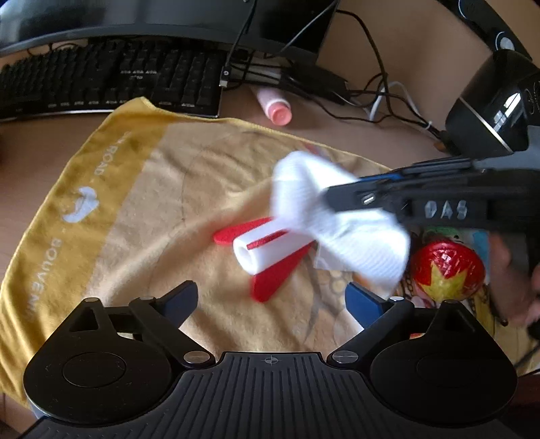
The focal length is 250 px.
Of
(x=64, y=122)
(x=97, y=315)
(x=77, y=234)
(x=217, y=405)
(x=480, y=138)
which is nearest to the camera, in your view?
(x=217, y=405)

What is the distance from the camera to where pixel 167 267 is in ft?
0.531

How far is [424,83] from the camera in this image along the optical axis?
0.395 meters

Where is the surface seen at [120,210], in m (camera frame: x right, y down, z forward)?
(-0.120, -0.010, 0.179)

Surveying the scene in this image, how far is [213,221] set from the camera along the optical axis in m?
0.194

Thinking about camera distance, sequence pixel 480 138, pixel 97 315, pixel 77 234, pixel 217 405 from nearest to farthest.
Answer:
1. pixel 217 405
2. pixel 97 315
3. pixel 77 234
4. pixel 480 138

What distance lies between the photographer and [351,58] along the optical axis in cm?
38.1

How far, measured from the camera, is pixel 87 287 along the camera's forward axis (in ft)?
0.445

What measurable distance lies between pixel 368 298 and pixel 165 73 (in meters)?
0.310

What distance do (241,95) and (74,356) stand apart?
0.357 metres

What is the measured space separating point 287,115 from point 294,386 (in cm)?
29.6

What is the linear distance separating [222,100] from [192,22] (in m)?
0.120

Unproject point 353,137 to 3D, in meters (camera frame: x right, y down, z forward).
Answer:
(0.125, -0.127, 0.351)

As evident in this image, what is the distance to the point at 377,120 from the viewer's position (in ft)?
1.371

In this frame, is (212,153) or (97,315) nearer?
(97,315)

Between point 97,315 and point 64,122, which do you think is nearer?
point 97,315

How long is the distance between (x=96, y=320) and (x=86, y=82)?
0.996ft

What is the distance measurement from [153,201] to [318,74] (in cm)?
35.0

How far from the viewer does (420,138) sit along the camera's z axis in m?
0.461

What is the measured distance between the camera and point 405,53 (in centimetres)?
35.2

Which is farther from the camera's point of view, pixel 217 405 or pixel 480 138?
pixel 480 138

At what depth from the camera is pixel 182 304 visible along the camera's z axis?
0.120 m

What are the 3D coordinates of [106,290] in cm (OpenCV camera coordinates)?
(-10.9, 4.5, 13.9)
